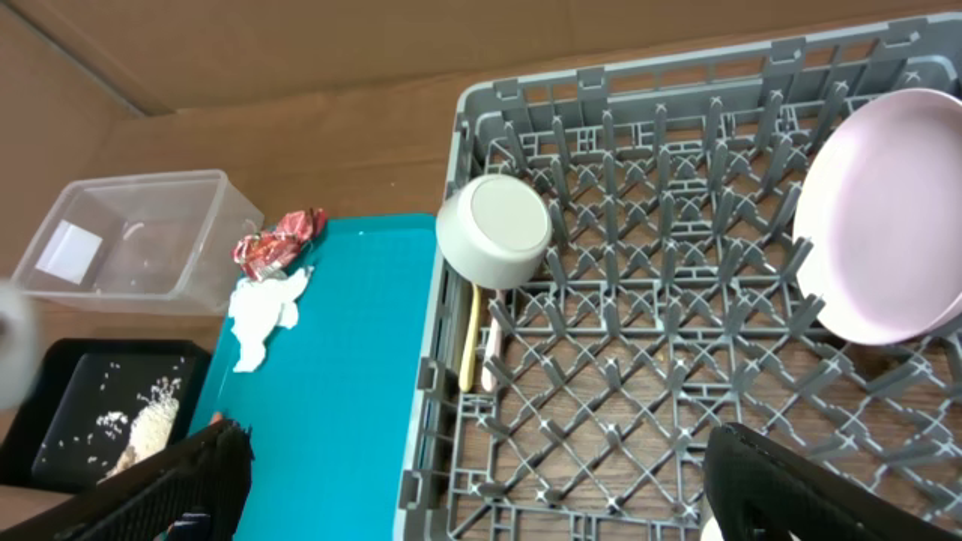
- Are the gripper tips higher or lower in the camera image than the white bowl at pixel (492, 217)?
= lower
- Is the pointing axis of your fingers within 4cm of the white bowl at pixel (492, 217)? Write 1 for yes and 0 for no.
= 0
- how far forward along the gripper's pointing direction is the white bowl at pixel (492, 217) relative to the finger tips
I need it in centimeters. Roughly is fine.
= 36
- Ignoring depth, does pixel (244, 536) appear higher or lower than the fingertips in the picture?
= lower
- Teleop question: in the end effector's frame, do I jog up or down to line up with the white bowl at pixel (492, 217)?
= down
